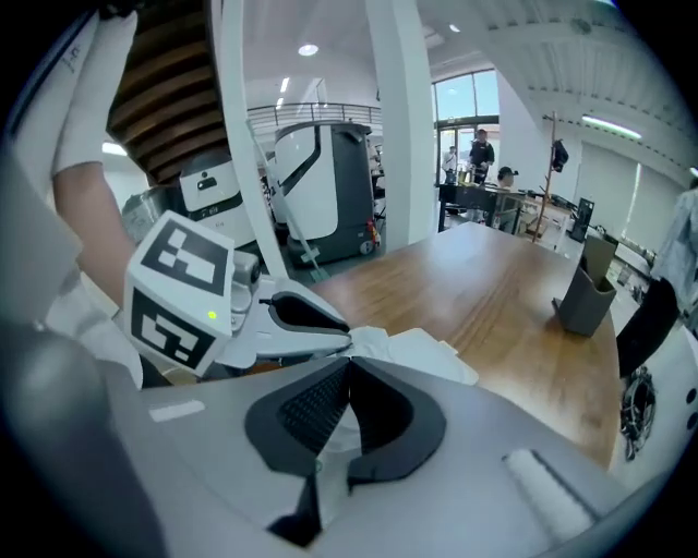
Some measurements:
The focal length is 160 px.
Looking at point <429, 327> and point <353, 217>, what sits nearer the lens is point <429, 327>.
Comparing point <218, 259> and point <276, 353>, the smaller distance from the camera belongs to point <218, 259>.
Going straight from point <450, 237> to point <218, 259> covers 62.0 cm.
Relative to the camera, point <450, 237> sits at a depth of 51.6 cm.
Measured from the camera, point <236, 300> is 10.4 cm away.
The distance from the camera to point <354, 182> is 109.6 cm.
